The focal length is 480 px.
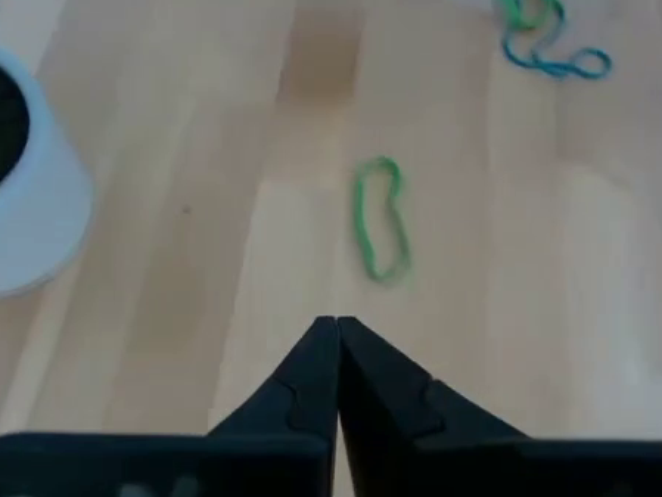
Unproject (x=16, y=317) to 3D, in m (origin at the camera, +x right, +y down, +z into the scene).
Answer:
(-0.153, 0.034, 0.220)

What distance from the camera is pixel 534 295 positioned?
276 mm

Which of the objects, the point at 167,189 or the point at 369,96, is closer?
the point at 167,189

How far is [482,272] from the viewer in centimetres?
27.6

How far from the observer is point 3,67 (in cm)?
18.6

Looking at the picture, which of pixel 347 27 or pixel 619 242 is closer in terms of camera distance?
pixel 619 242

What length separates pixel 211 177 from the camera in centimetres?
26.5

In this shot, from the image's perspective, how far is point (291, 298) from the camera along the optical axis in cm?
25.0

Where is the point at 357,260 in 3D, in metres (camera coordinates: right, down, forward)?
(0.014, 0.007, 0.264)

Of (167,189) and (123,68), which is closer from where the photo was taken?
(167,189)

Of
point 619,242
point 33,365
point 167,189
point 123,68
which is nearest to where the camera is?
point 33,365

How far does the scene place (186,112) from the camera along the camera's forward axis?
27.6cm

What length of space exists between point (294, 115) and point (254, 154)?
36 millimetres

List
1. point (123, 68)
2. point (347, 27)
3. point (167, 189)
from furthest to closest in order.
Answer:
point (347, 27), point (123, 68), point (167, 189)

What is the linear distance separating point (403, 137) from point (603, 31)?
18.8 cm

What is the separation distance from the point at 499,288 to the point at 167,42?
248 mm

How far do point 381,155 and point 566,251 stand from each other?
0.12 metres

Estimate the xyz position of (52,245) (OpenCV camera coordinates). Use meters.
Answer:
(-0.130, -0.001, 0.212)

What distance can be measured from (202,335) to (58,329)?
0.07 meters

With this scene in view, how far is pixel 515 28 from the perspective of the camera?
1.136 feet

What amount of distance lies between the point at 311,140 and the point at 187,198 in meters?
0.08

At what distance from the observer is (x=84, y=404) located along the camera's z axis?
0.21 meters

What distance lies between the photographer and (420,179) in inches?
11.39
